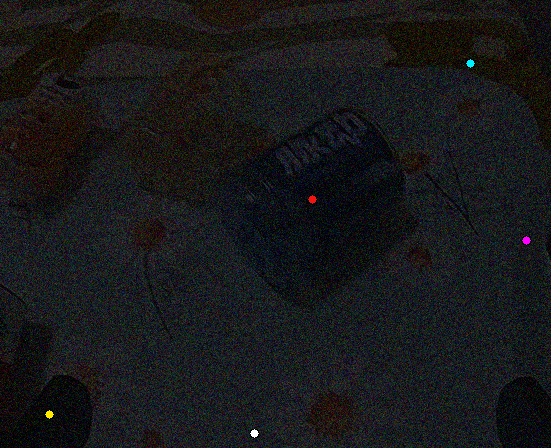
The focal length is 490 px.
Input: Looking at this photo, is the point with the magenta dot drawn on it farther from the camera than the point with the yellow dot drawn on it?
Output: Yes.
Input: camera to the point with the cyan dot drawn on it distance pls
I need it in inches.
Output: 17.6
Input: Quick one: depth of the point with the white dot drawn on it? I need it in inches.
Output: 8.4
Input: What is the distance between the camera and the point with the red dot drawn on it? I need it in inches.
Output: 8.8
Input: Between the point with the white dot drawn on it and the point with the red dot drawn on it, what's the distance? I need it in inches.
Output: 4.4
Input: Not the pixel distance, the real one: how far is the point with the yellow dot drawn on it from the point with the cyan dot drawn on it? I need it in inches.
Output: 18.9
